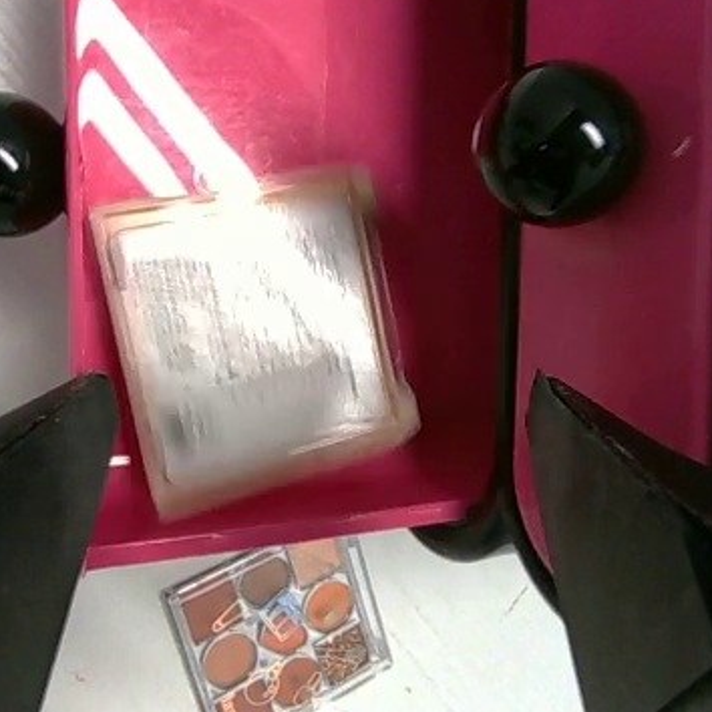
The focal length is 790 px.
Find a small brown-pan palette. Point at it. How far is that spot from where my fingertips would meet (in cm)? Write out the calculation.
Where the fingertips would meet: pixel (319, 393), depth ~ 14.9 cm
Small brown-pan palette: pixel (278, 630), depth ~ 29.0 cm
Forward = object depth - fingertip depth = 29.0 - 14.9 = 14.1 cm
Right of the fingertips ~ -2.1 cm
Down from the fingertips ~ 10.3 cm
Distance = sqrt(forward**2 + right**2 + down**2) = sqrt(14.1**2 + (-2.1)**2 + 10.3**2) = 17.6 cm
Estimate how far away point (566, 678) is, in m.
0.363
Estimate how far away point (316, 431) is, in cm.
19.8
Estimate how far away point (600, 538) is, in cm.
10.9
